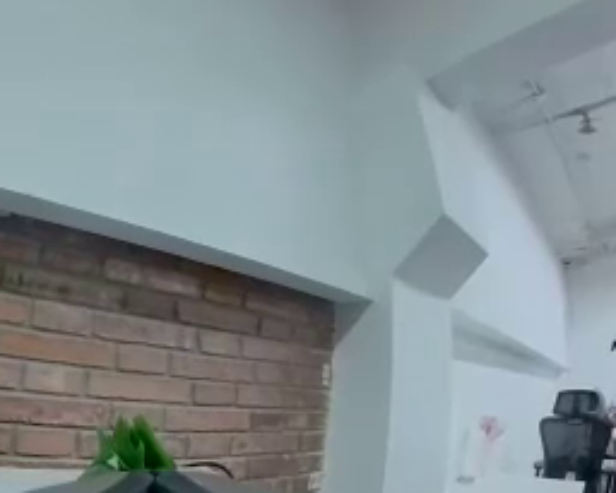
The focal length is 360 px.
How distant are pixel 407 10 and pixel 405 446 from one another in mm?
1478

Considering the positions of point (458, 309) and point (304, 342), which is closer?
point (304, 342)

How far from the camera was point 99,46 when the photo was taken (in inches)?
22.69

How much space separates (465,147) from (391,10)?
1.995 feet

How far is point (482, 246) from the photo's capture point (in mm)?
1202

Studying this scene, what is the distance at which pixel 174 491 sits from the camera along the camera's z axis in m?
0.08

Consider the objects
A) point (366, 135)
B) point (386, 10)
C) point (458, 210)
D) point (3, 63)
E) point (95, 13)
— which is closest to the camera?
point (3, 63)

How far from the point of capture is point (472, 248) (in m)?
1.18

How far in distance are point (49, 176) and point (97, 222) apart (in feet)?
0.36

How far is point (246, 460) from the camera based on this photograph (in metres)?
0.75

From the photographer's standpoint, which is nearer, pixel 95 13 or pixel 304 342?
pixel 95 13

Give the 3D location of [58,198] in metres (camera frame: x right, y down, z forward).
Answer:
(-0.353, -0.083, 0.446)

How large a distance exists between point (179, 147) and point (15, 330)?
449 millimetres

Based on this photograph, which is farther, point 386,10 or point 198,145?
point 386,10

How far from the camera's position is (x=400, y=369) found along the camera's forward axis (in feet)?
3.20

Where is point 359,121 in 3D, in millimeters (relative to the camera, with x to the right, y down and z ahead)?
(179, -403, 1244)

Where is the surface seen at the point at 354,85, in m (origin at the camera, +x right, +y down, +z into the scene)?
(0.189, -0.572, 1.348)

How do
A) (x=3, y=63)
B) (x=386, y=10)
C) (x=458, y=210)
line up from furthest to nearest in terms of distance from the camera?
(x=386, y=10) → (x=458, y=210) → (x=3, y=63)

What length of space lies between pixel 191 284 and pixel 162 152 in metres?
0.29

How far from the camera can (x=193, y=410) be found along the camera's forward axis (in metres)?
0.68

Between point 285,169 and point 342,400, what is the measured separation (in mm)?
630

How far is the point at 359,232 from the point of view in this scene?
1.07 metres

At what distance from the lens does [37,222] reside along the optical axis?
0.52m
